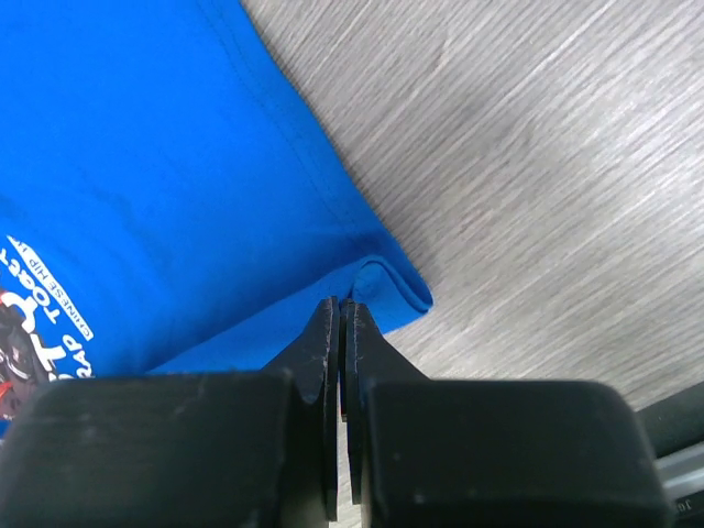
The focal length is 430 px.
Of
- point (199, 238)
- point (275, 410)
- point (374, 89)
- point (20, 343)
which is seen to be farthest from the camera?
point (20, 343)

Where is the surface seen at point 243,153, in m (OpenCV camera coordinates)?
(-0.056, -0.055, 0.217)

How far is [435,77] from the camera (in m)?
0.180

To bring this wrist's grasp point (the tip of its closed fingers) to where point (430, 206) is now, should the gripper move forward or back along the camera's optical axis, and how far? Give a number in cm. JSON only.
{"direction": "forward", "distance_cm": 5.0}

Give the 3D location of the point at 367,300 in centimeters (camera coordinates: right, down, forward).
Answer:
(0.7, 1.9, 21.4)

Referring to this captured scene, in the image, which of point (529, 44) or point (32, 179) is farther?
point (32, 179)

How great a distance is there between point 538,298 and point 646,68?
3.95 inches

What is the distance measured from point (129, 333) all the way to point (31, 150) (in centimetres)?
12.6

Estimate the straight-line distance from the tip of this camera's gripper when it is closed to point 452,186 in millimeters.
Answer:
83

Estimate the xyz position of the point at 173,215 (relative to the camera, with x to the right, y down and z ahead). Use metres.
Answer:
(-0.102, -0.027, 0.242)

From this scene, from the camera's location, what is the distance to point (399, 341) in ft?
0.748

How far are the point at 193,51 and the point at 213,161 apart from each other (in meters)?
0.052

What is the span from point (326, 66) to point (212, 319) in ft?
0.515

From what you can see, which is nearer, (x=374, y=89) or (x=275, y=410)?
(x=275, y=410)

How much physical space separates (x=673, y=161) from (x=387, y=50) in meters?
0.122

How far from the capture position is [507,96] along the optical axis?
17.5 cm

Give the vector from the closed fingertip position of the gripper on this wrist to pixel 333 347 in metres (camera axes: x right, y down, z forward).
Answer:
(-0.002, 0.002, -0.048)

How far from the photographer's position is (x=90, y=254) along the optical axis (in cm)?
27.0

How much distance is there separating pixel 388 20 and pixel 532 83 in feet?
0.211

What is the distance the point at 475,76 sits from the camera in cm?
17.6

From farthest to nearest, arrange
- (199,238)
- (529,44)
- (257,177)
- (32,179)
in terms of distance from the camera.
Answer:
(32,179)
(199,238)
(257,177)
(529,44)

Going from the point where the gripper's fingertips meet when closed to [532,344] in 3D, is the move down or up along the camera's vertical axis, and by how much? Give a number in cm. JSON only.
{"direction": "down", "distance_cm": 2.1}

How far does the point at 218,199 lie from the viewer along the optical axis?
0.230m

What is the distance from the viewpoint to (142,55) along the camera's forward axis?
0.214 m

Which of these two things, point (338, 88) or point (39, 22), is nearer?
point (338, 88)

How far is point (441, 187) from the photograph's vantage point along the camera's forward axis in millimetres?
195

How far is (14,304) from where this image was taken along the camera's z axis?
12.05 inches
